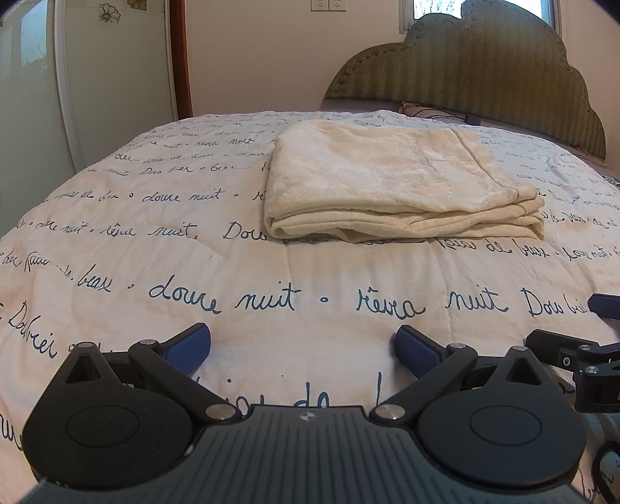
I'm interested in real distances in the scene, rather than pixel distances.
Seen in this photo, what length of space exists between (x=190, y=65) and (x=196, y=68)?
0.037 m

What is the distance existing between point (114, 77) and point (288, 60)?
838 millimetres

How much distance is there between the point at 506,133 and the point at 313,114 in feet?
1.831

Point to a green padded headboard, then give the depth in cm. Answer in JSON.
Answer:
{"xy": [484, 78], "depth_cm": 107.6}

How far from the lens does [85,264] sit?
0.572ft

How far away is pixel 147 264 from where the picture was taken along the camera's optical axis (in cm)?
17.7

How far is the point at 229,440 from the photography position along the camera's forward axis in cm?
5.1

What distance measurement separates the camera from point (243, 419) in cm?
6.0

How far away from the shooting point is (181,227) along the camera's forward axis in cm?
21.5

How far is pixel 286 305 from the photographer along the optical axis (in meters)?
0.153

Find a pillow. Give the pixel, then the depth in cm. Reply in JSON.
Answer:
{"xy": [422, 110], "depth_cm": 110.7}

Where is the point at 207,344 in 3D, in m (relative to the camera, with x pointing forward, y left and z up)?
(0.125, 0.045, -0.039)

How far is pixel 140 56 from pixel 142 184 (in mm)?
1126

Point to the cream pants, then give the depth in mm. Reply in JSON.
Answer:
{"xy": [391, 182], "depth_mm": 242}

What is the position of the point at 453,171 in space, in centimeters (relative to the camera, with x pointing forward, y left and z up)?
(26.2, -15.3, 9.3)

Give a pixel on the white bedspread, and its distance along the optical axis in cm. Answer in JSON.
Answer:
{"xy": [271, 279], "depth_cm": 16.9}

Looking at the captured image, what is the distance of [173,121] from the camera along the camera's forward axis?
1.293 meters

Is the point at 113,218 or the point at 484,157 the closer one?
the point at 113,218

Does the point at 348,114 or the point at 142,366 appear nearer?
the point at 142,366

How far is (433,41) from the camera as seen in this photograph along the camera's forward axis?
1.015m
